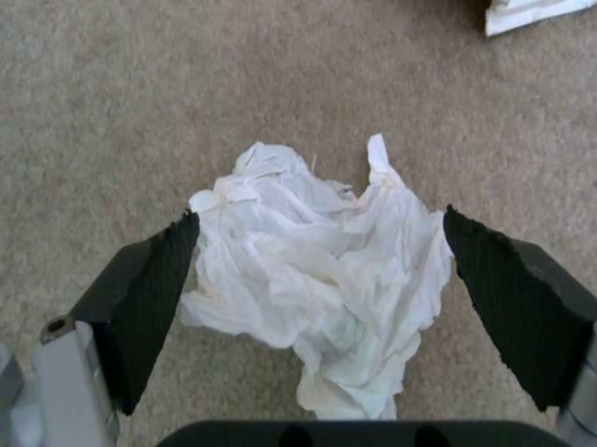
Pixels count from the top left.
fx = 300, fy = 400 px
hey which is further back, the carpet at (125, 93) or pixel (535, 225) The carpet at (125, 93).
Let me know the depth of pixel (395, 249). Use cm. 12.4 cm.
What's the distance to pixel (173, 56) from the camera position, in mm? 181 mm.
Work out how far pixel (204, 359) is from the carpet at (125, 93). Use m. 0.126 m.
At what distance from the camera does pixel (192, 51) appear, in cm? 18.1 cm.
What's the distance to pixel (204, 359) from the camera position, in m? 0.134 m.
